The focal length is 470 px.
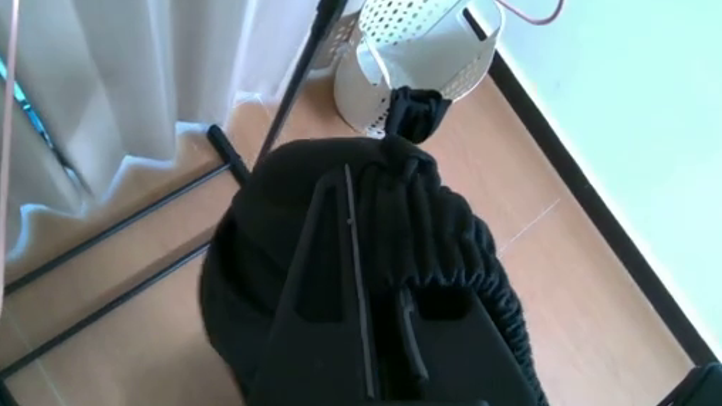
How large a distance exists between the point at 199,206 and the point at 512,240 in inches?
39.64

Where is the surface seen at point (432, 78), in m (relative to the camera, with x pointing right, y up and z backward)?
(0.228, 0.402, -1.514)

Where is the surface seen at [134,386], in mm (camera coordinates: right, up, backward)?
(-544, -442, -1073)

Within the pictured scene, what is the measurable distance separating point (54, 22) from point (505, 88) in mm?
1482

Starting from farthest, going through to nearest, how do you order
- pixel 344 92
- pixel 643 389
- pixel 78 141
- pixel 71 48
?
pixel 643 389 > pixel 344 92 > pixel 78 141 > pixel 71 48

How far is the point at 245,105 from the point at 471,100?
811 mm

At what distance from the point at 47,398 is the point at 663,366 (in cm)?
185.1

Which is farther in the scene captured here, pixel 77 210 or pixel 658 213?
pixel 658 213

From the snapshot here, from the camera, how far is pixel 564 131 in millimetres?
1658

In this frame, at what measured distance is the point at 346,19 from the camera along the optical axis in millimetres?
1233

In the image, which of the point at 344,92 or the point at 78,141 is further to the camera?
the point at 344,92

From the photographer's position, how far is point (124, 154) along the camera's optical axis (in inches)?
45.93

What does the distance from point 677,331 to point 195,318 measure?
63.67 inches

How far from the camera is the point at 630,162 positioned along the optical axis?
1539mm

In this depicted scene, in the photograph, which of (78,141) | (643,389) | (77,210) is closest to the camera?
(78,141)

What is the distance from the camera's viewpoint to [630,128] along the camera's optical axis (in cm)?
147.9

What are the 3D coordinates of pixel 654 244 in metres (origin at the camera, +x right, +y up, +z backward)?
(0.989, -0.142, -1.633)

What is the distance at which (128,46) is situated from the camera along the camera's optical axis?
28.85 inches

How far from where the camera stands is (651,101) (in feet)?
4.570

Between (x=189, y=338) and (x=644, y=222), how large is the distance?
1.485m

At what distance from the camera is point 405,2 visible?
1.378m

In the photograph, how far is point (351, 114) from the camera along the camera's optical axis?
1.404m
